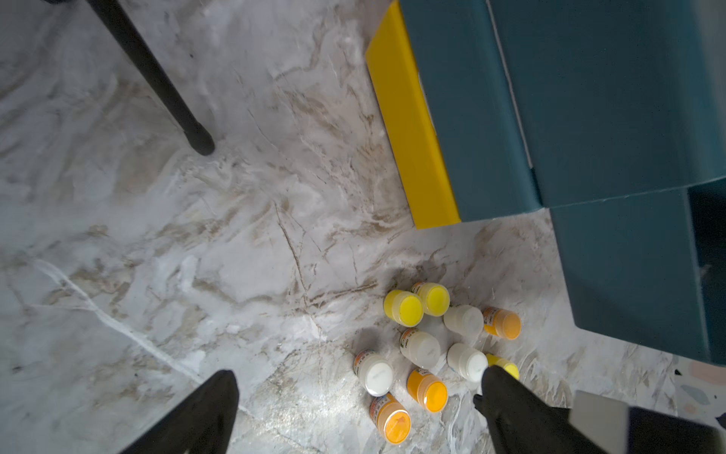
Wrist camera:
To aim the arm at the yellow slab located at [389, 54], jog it 3.1 centimetres right and 12.6 centimetres up.
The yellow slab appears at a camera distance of 25.4 centimetres.
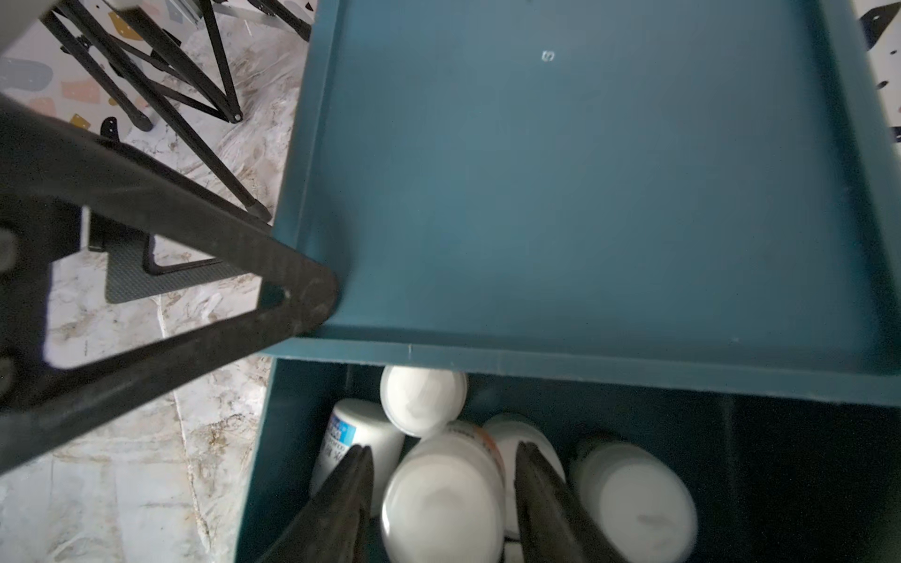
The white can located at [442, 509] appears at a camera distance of 8.1 centimetres.
